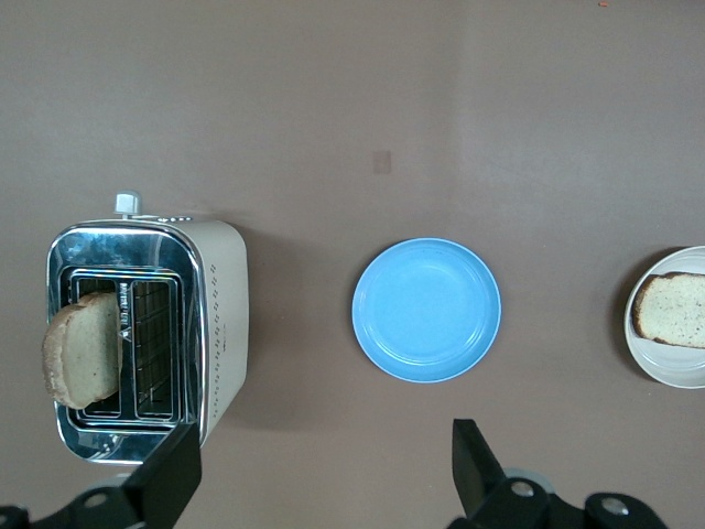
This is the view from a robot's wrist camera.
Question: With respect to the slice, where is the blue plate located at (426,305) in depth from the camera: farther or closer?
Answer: farther

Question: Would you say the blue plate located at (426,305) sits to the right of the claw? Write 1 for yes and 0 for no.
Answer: 1

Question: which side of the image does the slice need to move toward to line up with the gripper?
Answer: right

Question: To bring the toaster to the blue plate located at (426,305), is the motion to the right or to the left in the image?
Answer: right

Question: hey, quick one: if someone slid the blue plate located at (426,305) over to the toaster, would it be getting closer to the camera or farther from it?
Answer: closer

